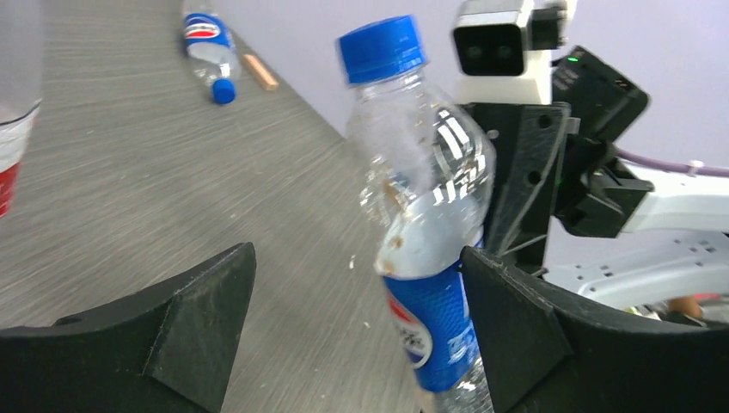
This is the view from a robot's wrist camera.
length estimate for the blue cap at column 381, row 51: 2.9 centimeters
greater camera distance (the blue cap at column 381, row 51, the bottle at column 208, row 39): the bottle
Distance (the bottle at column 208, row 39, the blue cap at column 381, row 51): 52.1 centimeters
